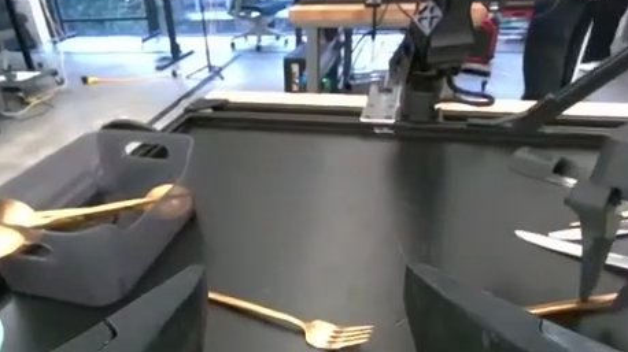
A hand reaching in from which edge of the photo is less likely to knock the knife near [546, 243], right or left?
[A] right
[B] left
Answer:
[B] left
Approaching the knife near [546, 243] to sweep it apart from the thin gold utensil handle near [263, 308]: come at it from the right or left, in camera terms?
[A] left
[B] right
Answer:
[A] left
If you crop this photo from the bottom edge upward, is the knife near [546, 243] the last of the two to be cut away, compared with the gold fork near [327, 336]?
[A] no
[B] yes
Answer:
[B] yes
